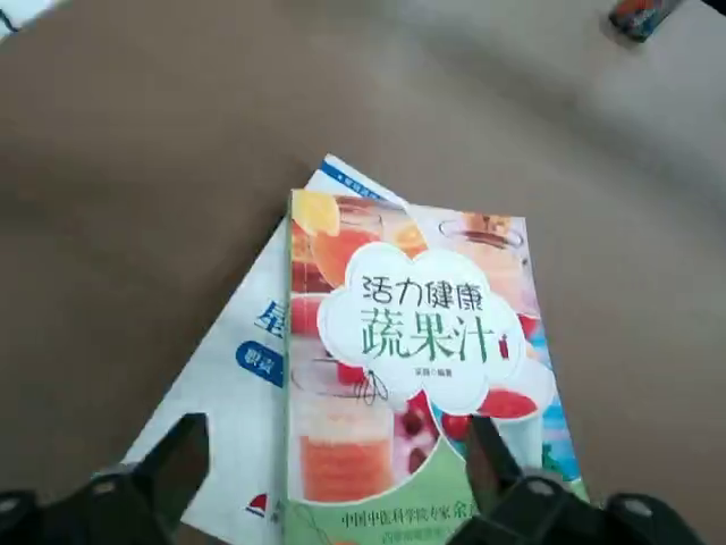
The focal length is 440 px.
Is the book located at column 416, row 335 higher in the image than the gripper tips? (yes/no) Yes
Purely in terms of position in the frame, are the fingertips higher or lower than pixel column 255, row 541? Higher
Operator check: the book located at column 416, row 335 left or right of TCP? right
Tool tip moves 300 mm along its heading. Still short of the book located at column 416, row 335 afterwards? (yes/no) No
